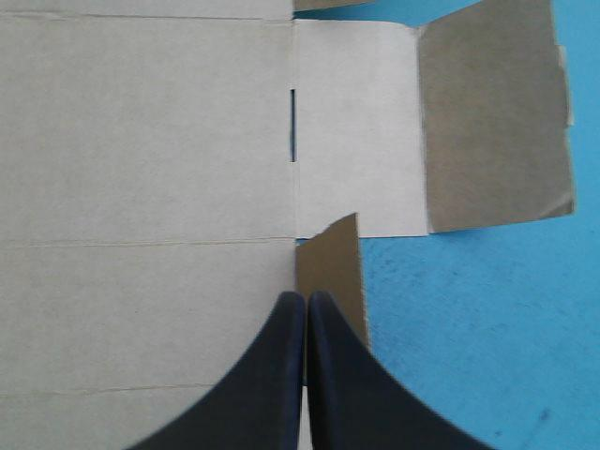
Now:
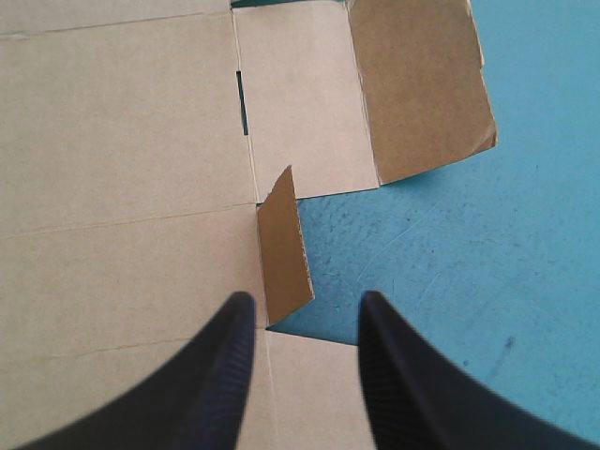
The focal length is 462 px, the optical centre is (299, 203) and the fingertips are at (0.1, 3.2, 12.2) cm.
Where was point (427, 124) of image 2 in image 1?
[494, 177]
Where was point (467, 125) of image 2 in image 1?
[541, 186]
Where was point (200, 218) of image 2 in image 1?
[233, 249]
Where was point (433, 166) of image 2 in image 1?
[495, 223]
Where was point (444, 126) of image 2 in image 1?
[514, 182]
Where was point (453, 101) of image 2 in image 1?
[528, 158]
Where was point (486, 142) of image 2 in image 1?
[560, 207]
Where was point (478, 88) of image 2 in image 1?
[560, 149]
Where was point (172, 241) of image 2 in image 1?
[200, 271]
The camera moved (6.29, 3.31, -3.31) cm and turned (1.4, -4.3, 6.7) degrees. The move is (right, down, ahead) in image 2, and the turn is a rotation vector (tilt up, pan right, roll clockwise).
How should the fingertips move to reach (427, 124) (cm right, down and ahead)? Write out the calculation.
In image 1: (494, 177)
Lens distortion: small
Without the rotation = (494, 177) rotated by (-1.4, 4.3, -6.7) degrees = (532, 162)
Disparity in x = 532 - 427 = 105 px
Pixels from centre = 532 - 299 = 233 px
Depth = (focal length * move right - pixels from centre * move ahead) / disparity = (462 * 6.29 - 233 * (-3.31)) / 105 = (2905.98 - (-771.23)) / 105 = 3677.21 / 105 = 35.0 cm
Right of the camera = (x - centre x) * depth / focal length = (427 - 299) * 35.0 / 462 = 9.7 cm
Down from the camera = (y - centre y) * depth / focal length = (124 - 203) * 35.0 / 462 = -6.0 cm
From the fingertips = (right, down, depth) - fingertips = (9.7, -6.0, 35.0) - (0.1, 3.2, 12.2) = (9.6, -9.2, 22.8) cm
Would closing now pinch that exact spot? no
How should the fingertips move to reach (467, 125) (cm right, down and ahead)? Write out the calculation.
In image 1: (541, 186)
Lens distortion: small
Without the rotation = (541, 186) rotated by (-1.4, 4.3, -6.7) degrees = (583, 165)
Disparity in x = 583 - 467 = 116 px
Pixels from centre = 583 - 299 = 284 px
Depth = (focal length * move right - pixels from centre * move ahead) / disparity = (462 * 6.29 - 284 * (-3.31)) / 116 = (2905.98 - (-940.04)) / 116 = 3846.02 / 116 = 33.2 cm
Right of the camera = (x - centre x) * depth / focal length = (467 - 299) * 33.2 / 462 = 12.1 cm
Down from the camera = (y - centre y) * depth / focal length = (125 - 203) * 33.2 / 462 = -5.6 cm
From the fingertips = (right, down, depth) - fingertips = (12.1, -5.6, 33.2) - (0.1, 3.2, 12.2) = (12.0, -8.8, 21.0) cm
Would closing now pinch that exact spot? no
